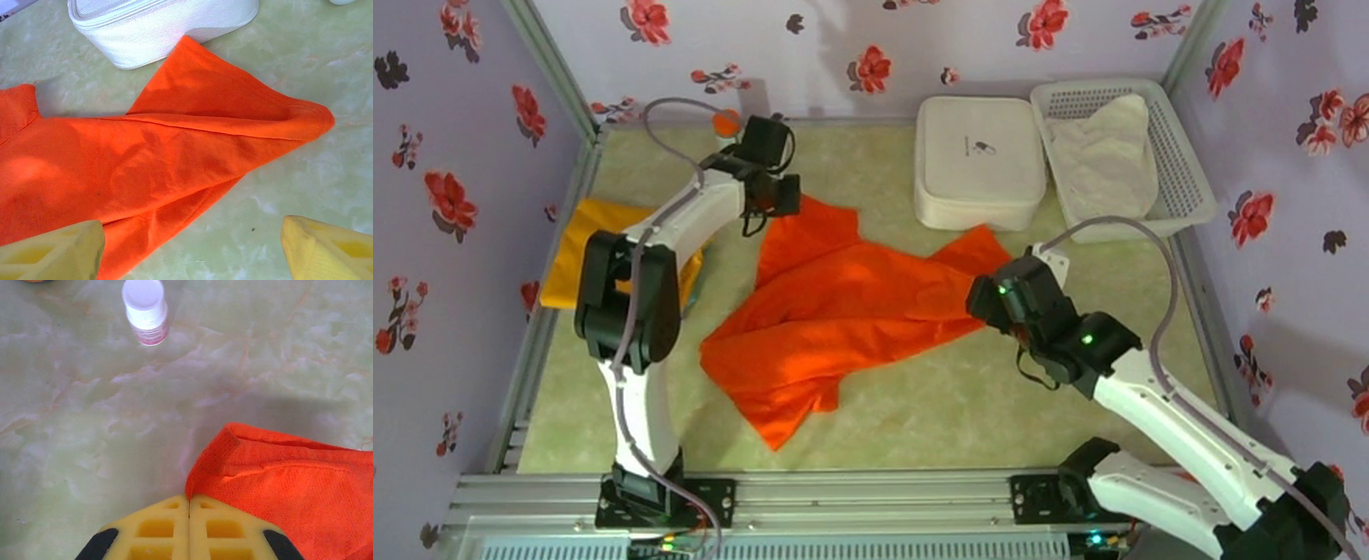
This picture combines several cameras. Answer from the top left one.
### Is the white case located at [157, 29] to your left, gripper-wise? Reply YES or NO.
YES

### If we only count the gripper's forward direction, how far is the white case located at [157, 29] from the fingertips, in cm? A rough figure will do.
Approximately 22 cm.

